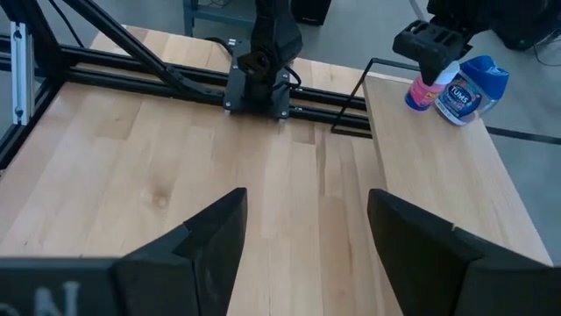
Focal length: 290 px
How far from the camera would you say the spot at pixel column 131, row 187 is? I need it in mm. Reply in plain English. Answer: The estimated depth of the spot at pixel column 131, row 187 from the camera is 433 millimeters.
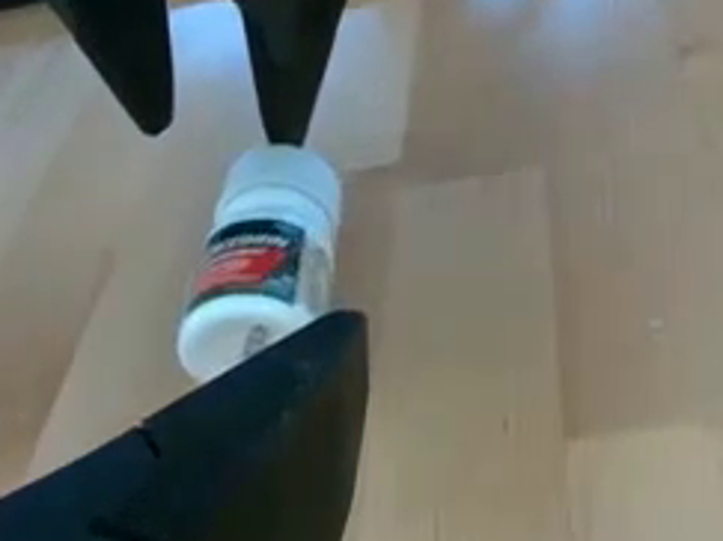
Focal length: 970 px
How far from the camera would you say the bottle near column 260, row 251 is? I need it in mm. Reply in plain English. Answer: The estimated depth of the bottle near column 260, row 251 from the camera is 255 millimeters.
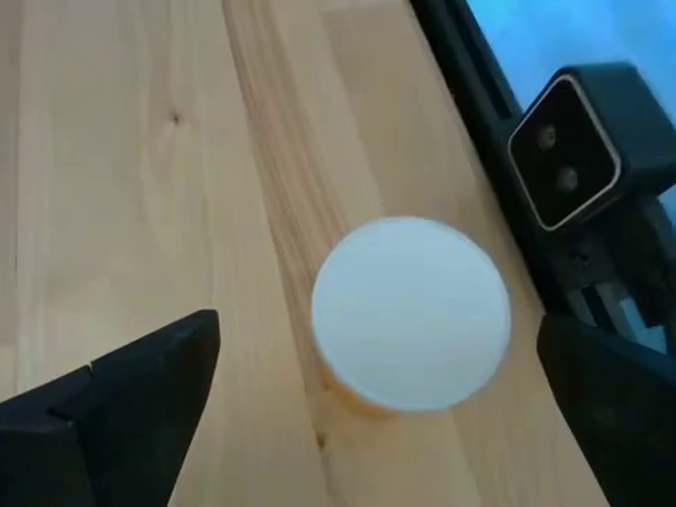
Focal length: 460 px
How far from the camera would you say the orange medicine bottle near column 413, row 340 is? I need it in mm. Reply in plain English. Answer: The estimated depth of the orange medicine bottle near column 413, row 340 from the camera is 107 millimeters.
